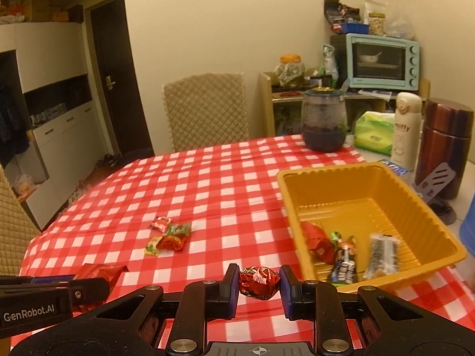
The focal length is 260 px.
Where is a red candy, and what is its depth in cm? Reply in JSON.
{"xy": [258, 282], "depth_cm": 13.0}
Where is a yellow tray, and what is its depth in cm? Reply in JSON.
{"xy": [360, 199], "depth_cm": 47.7}
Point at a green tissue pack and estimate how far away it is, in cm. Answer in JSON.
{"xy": [374, 129], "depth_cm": 64.9}
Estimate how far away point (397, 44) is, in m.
1.02
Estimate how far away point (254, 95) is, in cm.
143.5
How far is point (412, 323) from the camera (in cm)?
6.0
